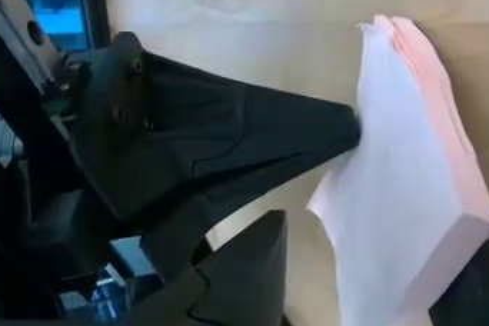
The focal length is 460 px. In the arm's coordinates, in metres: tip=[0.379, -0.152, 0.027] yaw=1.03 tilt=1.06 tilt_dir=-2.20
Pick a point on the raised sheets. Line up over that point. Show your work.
Raised sheets: at (409, 208)
Going straight down, the gripper lands at: (438, 214)
Gap right in the picture ~ 0.012 m (measured in the arm's xy plane; from this camera angle, the point appears left of the landing spot)
Gap up in the picture ~ 0.011 m
Picture right, in the arm's axes = (cos(yaw), sin(yaw)) = (cos(1.03), sin(1.03)) = (0.515, 0.857)
Picture up, in the arm's axes = (-sin(yaw), cos(yaw)) = (-0.857, 0.515)
Move = gap right * picture right + gap up * picture up = 0.012 * (0.515, 0.857) + 0.011 * (-0.857, 0.515) = (-0.003, 0.016) m
New position = tip + move = (0.379, -0.152) + (-0.003, 0.016) = (0.376, -0.136) m
Distance to move = sqrt((-0.003)**2 + 0.016**2) = 0.016 m
Already lined up (within 0.02 m)? 0.016 < 0.02, so yes
